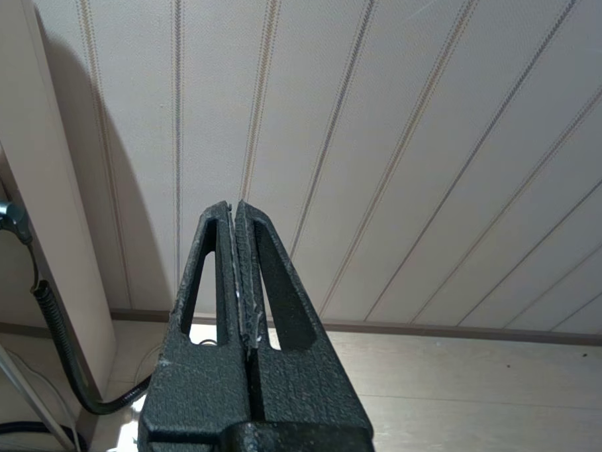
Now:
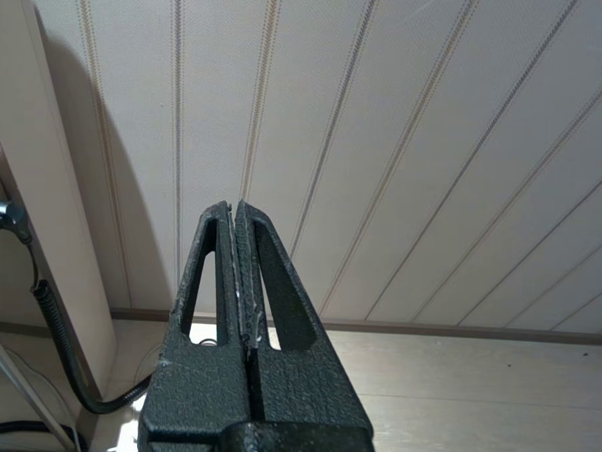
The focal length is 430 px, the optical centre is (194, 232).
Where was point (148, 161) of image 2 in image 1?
[148, 162]
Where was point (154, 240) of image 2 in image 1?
[154, 241]
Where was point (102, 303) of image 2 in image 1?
[102, 303]
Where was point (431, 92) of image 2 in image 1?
[430, 93]
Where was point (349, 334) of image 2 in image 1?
[349, 335]
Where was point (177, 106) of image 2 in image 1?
[177, 107]
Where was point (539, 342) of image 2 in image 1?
[539, 343]
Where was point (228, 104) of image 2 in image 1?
[228, 105]
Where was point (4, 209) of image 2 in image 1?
[4, 209]
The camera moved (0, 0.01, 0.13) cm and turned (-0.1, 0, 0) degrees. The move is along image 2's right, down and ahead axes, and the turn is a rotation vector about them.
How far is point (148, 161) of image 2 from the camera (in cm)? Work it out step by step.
Same point in image 1: (148, 162)
Lens distortion: small
With the camera's turn undone = (148, 162) rotated by (0.1, 0, 0) degrees = (148, 161)
Parallax in x = 148 - 148 = 0 px, too small to triangulate
Depth ~ 73.8 cm
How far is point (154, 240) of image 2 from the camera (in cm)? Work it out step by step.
Same point in image 1: (154, 241)
Lens distortion: small
With the camera's turn undone = (154, 241) rotated by (0.1, 0, 0) degrees = (154, 240)
Parallax in x = 154 - 154 = 0 px, too small to triangulate
Depth ~ 88.7 cm
